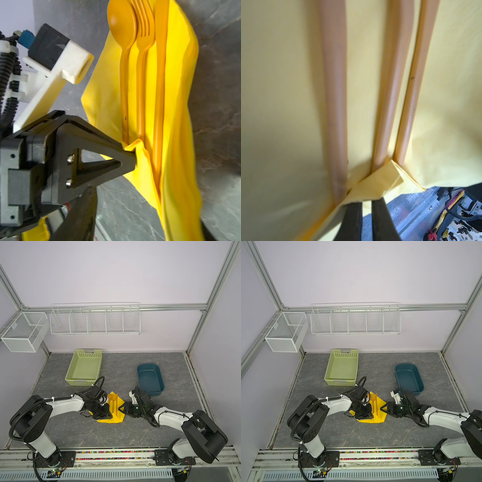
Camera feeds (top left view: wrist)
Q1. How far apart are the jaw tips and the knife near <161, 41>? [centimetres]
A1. 10.4 cm in a straight line.

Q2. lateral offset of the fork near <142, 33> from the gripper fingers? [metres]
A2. 0.011 m to the right or so.

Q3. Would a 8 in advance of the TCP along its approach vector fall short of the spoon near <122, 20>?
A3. no

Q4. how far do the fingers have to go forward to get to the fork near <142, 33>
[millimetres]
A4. Looks like 95 mm.

